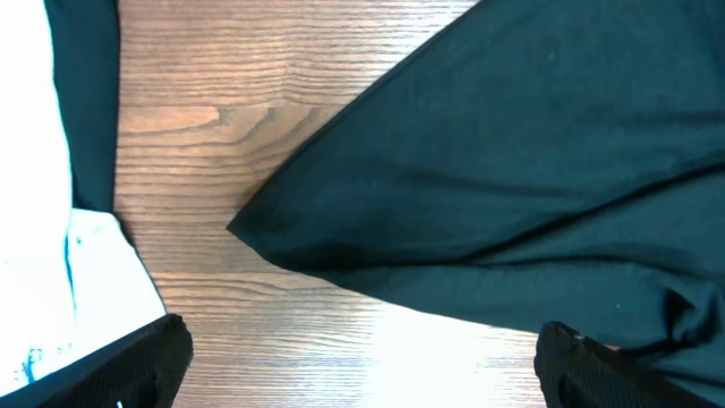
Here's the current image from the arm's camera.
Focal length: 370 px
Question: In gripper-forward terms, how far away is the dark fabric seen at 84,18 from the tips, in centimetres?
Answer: The dark fabric seen at 84,18: 18.7 centimetres.

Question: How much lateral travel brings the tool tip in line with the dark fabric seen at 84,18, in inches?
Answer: About 6.9 inches to the left.

